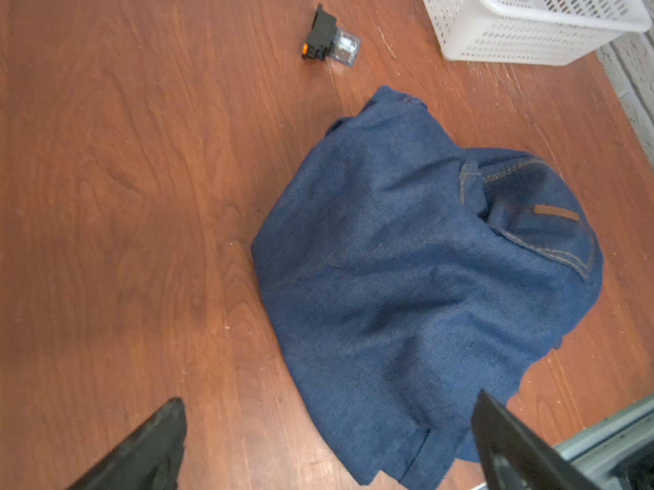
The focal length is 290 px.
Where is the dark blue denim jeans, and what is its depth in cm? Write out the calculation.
Location: (428, 257)
Edge pixels: (283, 194), (522, 376)
Apparent size = √((522 - 283)² + (376 - 194)²) = 300 px
Real size ≈ 23.9 cm
Distance from the camera = focal length · real size / apparent size = 290 · 23.9 / 300 = 23.1 cm
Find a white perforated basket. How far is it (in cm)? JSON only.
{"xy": [503, 18], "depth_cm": 37.7}
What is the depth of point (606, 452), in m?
0.343
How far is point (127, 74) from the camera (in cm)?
30.2
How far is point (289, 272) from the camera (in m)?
0.261
